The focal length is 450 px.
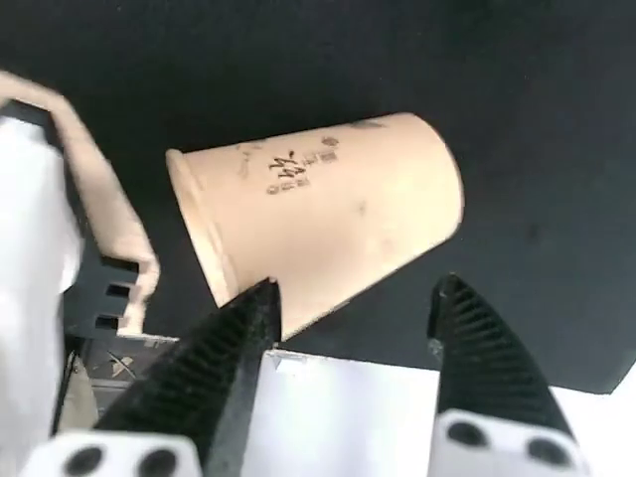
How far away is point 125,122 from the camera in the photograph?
163 mm

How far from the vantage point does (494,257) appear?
272mm

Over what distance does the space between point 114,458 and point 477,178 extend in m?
0.21

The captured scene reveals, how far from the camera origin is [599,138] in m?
0.25

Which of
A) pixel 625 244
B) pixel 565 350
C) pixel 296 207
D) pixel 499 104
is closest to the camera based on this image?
pixel 296 207

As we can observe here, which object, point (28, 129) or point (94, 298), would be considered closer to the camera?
point (28, 129)

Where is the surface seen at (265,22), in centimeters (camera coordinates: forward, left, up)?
(15.7, 1.6, 7.3)

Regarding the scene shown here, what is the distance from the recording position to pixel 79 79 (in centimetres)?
15.1

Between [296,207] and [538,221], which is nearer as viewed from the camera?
[296,207]

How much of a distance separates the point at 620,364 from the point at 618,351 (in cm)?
2.6

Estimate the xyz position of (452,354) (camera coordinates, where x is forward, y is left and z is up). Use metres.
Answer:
(0.098, -0.030, -0.026)

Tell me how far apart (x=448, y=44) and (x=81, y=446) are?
7.30 inches

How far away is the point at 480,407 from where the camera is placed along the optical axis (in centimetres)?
8.4

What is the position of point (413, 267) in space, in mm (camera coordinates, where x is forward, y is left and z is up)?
(251, -56, -19)

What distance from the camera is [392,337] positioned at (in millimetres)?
278

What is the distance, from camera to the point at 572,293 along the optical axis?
32.1 centimetres

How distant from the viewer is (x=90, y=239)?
17.5 centimetres

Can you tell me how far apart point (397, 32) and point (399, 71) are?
1.6 centimetres

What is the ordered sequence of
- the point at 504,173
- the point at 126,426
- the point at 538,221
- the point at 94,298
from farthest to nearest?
the point at 538,221 > the point at 504,173 > the point at 94,298 > the point at 126,426

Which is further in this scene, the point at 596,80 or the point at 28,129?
the point at 596,80

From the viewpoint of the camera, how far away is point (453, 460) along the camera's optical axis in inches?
2.87

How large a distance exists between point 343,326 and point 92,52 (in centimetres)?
18.1

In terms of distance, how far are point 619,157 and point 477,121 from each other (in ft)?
0.36
